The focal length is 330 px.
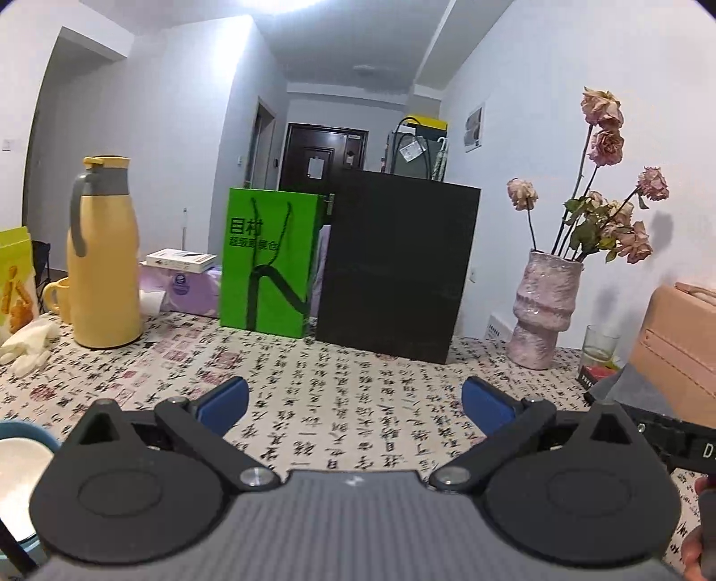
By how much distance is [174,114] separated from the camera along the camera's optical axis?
2.421 m

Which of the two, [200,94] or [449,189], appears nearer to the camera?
[449,189]

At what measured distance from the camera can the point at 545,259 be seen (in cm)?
60.4

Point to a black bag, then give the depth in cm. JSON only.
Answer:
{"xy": [394, 268], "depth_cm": 60.3}

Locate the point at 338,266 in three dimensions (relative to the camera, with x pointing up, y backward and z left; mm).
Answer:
(56, -619, 32)

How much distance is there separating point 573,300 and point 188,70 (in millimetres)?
3411

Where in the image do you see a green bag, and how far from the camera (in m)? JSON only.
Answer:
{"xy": [266, 264], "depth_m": 0.622}

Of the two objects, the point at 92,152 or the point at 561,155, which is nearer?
the point at 561,155

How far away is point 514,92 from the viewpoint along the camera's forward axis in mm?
1524

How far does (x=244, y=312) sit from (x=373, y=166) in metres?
4.534

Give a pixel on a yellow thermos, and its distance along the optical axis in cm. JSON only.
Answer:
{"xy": [101, 255], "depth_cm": 41.5}

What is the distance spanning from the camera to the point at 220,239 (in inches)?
119.74

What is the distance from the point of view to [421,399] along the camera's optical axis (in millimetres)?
495

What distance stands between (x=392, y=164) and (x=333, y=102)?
85.38 inches

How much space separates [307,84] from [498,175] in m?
3.708

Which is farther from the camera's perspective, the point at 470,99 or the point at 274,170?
the point at 274,170

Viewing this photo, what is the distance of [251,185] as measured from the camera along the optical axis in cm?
387.3

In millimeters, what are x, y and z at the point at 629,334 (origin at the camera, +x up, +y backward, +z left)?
(-105, -691, -755)

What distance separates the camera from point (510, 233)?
1.599m

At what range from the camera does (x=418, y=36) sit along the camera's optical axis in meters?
2.417
